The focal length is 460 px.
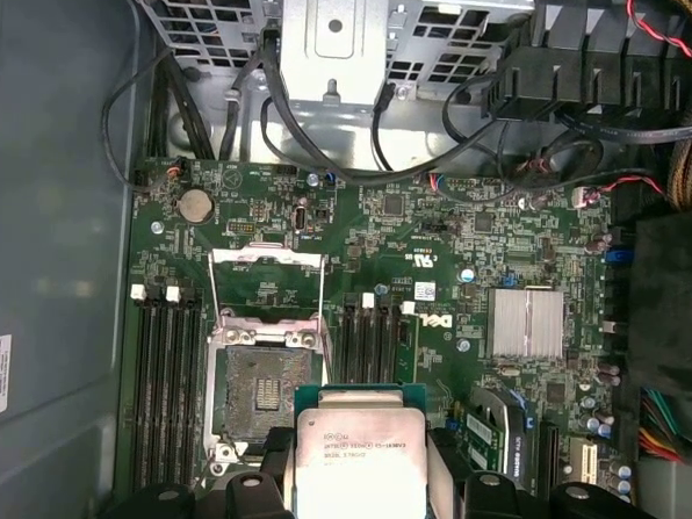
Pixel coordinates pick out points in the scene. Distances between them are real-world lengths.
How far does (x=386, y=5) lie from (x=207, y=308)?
193 mm

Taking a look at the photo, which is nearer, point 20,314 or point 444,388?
point 20,314

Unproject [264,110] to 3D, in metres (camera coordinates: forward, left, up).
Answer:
(0.269, 0.048, 0.087)

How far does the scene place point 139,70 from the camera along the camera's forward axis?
0.266 metres

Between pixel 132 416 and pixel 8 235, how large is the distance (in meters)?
0.147

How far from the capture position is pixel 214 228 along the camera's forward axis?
28.5 centimetres

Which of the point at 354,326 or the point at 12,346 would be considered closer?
the point at 12,346

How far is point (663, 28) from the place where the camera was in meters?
0.226

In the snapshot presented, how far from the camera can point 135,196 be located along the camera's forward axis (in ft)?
0.925

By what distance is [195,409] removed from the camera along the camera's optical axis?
10.93 inches

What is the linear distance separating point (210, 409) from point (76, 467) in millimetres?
75

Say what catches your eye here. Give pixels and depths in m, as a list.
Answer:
- cpu cover (265, 253): 0.235 m

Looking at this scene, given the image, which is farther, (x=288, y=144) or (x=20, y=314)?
(x=288, y=144)

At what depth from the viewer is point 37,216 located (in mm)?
186

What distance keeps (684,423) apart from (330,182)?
0.780 ft

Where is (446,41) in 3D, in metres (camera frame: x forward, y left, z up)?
(0.255, -0.055, 0.120)

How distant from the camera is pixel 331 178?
0.895 ft

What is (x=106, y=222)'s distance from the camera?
9.96 inches
